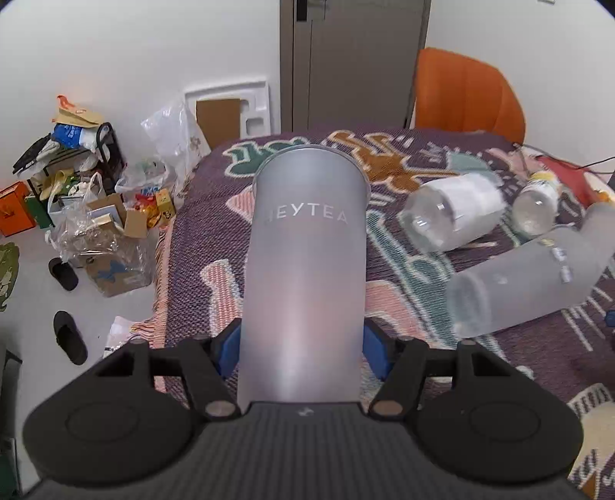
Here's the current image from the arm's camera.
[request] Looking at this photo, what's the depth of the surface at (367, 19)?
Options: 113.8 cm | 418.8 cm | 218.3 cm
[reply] 113.8 cm
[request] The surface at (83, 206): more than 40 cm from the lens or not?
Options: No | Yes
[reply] Yes
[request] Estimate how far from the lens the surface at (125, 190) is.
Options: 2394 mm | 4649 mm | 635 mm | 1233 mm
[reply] 1233 mm
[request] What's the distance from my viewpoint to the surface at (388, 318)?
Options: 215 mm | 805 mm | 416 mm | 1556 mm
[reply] 215 mm
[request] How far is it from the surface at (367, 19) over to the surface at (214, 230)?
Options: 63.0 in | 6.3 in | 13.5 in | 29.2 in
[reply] 63.0 in
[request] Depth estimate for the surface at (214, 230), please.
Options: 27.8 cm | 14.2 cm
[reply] 27.8 cm
